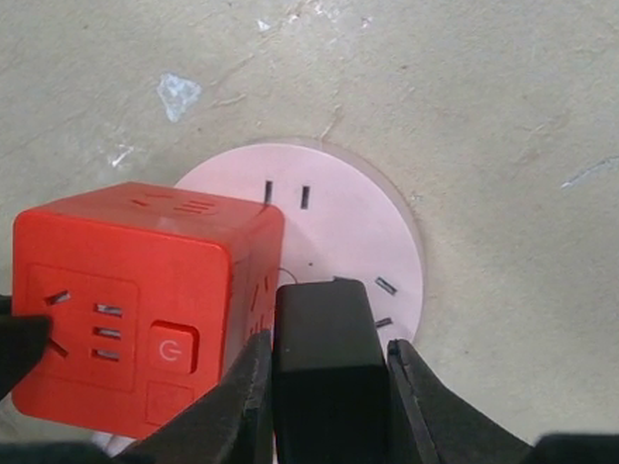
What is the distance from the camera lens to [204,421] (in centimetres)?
9.3

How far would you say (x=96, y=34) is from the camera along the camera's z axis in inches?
9.35

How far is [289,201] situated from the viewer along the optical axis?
21.1 centimetres

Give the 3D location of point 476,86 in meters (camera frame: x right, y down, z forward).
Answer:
(0.060, -0.052, 0.215)

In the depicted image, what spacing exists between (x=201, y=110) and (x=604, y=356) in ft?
0.59

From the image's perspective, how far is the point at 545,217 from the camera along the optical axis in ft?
0.72

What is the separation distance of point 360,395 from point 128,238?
0.229ft

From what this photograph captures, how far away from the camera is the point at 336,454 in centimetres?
12.4

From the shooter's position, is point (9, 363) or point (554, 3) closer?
point (9, 363)

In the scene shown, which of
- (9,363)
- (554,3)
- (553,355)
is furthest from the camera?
(553,355)

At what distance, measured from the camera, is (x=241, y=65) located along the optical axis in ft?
0.75

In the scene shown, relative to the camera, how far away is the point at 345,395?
0.12 m

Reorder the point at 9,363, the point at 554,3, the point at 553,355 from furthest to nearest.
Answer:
the point at 553,355, the point at 554,3, the point at 9,363

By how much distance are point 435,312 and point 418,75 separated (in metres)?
0.09

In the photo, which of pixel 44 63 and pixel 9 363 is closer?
pixel 9 363

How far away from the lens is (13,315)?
163 millimetres

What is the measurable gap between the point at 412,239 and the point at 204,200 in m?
0.07

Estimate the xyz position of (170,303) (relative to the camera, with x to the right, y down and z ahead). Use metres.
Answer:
(-0.034, 0.018, 0.154)

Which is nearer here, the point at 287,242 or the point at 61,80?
the point at 287,242

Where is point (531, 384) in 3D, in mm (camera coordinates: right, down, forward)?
(86, 59, 231)

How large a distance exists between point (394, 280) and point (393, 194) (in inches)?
1.20

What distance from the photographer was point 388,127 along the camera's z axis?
0.733 ft

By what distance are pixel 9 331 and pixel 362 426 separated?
0.09 metres
